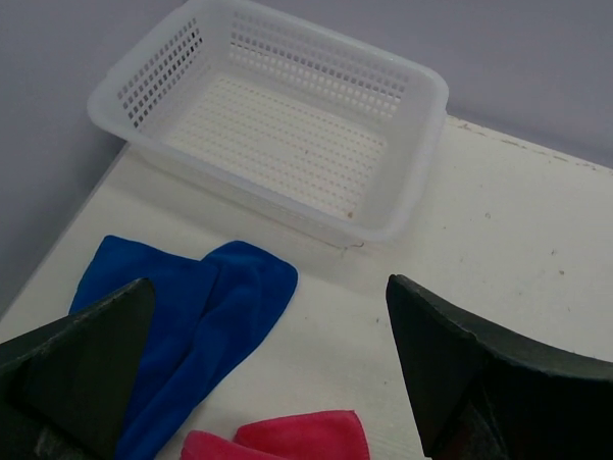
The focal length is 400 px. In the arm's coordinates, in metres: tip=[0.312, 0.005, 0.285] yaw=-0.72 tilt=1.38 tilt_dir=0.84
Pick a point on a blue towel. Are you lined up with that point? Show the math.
Blue towel: at (219, 304)
Spot straight below the gripper: (254, 388)
Gap right in the picture ~ -0.038 m
Gap up in the picture ~ 0.072 m
Picture right, in the arm's axes = (cos(yaw), sin(yaw)) = (cos(-0.72), sin(-0.72)) = (0.752, -0.659)
Picture up, in the arm's axes = (-sin(yaw), cos(yaw)) = (0.659, 0.752)
Move = gap right * picture right + gap up * picture up = -0.038 * (0.752, -0.659) + 0.072 * (0.659, 0.752) = (0.019, 0.079) m
Goal = tip + move = (0.312, 0.005) + (0.019, 0.079) = (0.331, 0.084) m
Length of the move = sqrt(0.019**2 + 0.079**2) = 0.081 m
Lined up (within 0.02 m)? 0.081 >= 0.02, so no
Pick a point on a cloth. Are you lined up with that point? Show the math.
Cloth: at (330, 435)
Spot straight below the gripper: (254, 388)
Gap right in the picture ~ 0.072 m
Gap up in the picture ~ -0.040 m
Picture right, in the arm's axes = (cos(yaw), sin(yaw)) = (cos(-0.72), sin(-0.72)) = (0.752, -0.659)
Picture up, in the arm's axes = (-sin(yaw), cos(yaw)) = (0.659, 0.752)
Move = gap right * picture right + gap up * picture up = 0.072 * (0.752, -0.659) + (-0.040) * (0.659, 0.752) = (0.028, -0.078) m
Goal = tip + move = (0.312, 0.005) + (0.028, -0.078) = (0.340, -0.073) m
Length of the move = sqrt(0.028**2 + (-0.078)**2) = 0.083 m
Lined up (within 0.02 m)? 0.083 >= 0.02, so no
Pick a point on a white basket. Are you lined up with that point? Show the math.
White basket: at (310, 125)
Spot straight below the gripper: (254, 388)
Gap right in the picture ~ 0.061 m
Gap up in the picture ~ 0.340 m
Picture right, in the arm's axes = (cos(yaw), sin(yaw)) = (cos(-0.72), sin(-0.72)) = (0.752, -0.659)
Picture up, in the arm's axes = (-sin(yaw), cos(yaw)) = (0.659, 0.752)
Move = gap right * picture right + gap up * picture up = 0.061 * (0.752, -0.659) + 0.340 * (0.659, 0.752) = (0.270, 0.215) m
Goal = tip + move = (0.312, 0.005) + (0.270, 0.215) = (0.582, 0.220) m
Length of the move = sqrt(0.270**2 + 0.215**2) = 0.345 m
Lined up (within 0.02 m)? 0.345 >= 0.02, so no
